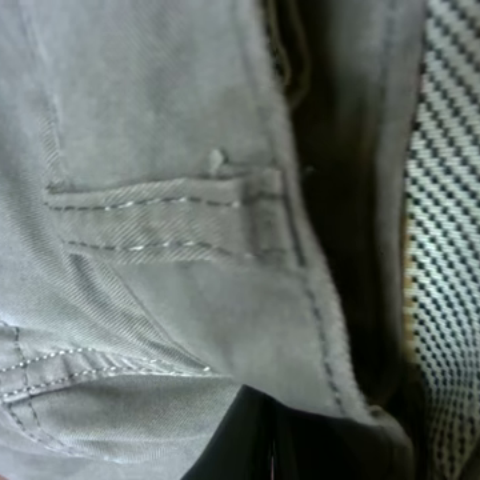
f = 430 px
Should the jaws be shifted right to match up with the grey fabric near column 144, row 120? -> No
